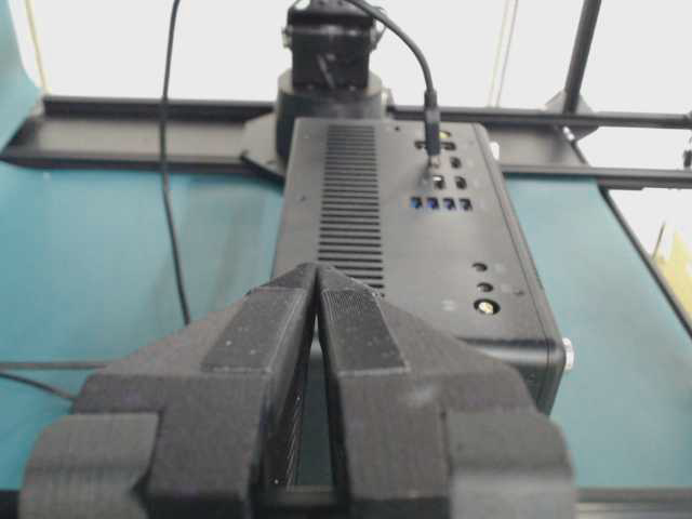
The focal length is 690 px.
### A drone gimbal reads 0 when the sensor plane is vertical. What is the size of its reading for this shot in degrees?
36°

